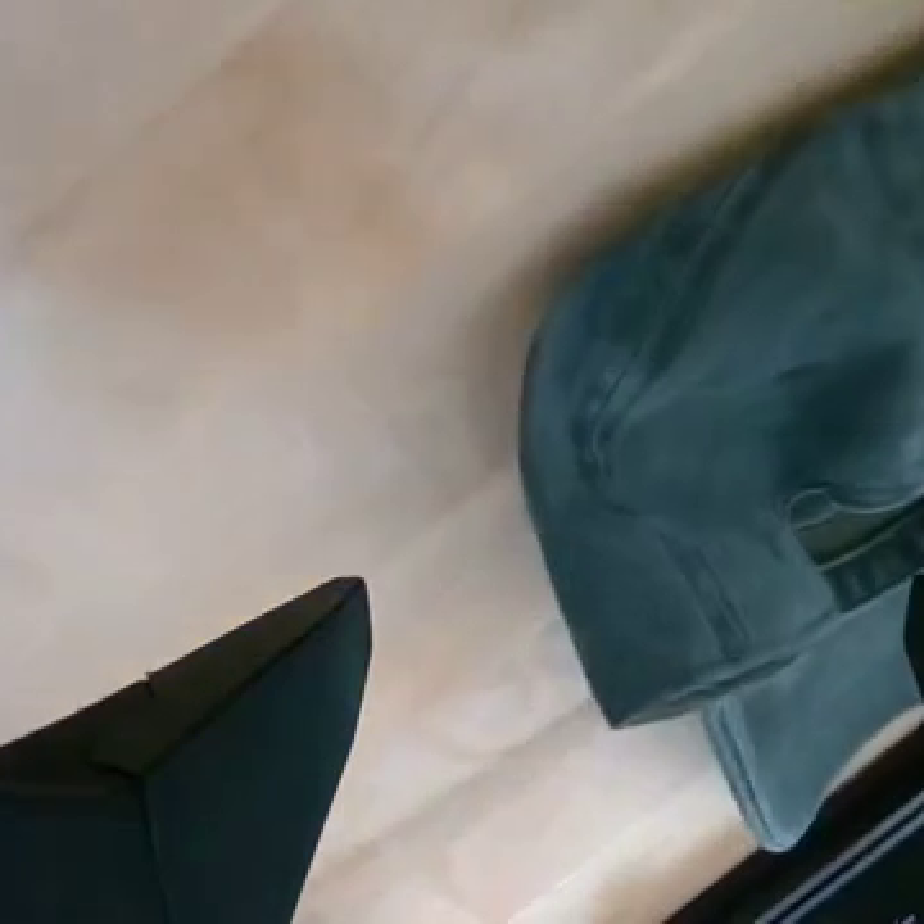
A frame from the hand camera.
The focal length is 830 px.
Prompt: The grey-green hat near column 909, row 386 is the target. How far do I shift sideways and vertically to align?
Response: 64 millimetres right, 12 millimetres up.

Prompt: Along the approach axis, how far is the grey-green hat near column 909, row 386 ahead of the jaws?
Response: 70 millimetres.

